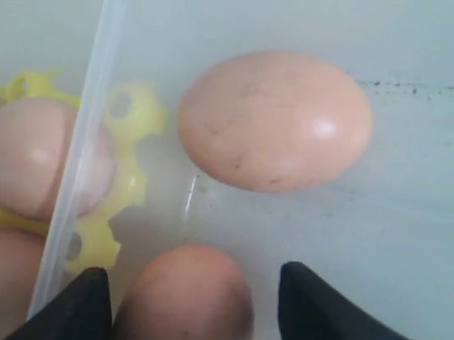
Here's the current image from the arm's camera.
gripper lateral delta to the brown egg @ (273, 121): Right 0.020 meters.
